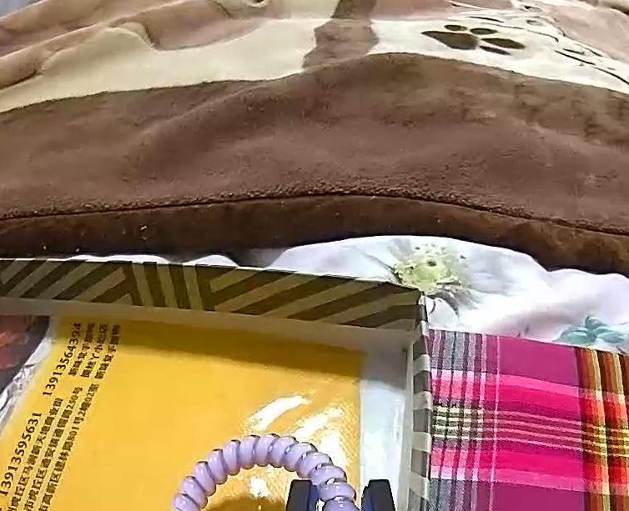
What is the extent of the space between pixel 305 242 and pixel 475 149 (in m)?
0.182

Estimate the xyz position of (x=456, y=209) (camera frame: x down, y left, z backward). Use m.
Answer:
(-0.032, -0.092, -0.328)

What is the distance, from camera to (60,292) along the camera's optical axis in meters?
0.192

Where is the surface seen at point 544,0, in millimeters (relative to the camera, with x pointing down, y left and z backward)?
(-604, -493, -975)

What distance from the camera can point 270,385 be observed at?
173 mm

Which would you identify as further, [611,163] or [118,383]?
[611,163]

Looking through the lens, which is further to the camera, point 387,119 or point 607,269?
point 387,119

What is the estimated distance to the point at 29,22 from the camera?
2.215 ft

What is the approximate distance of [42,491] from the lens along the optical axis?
0.142 metres

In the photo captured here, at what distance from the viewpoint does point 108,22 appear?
609 millimetres

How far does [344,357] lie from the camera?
17.8 cm

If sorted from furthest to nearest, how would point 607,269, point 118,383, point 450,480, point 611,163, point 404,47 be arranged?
point 404,47
point 611,163
point 607,269
point 118,383
point 450,480

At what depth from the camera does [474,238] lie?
0.316 metres

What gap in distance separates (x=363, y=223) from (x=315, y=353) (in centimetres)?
15.0

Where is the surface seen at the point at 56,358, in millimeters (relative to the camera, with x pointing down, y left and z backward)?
(37, 105, -186)

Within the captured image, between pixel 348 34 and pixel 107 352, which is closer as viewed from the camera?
pixel 107 352

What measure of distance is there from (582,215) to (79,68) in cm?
56.5

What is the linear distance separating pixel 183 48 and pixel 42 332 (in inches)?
19.83

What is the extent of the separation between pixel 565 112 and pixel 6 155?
1.815 ft

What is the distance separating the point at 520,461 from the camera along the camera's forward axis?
14.8cm

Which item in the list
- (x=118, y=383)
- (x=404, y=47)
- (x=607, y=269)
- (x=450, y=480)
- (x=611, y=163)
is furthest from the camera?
(x=404, y=47)

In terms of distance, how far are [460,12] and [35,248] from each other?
74.9 cm

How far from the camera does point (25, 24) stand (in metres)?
0.672
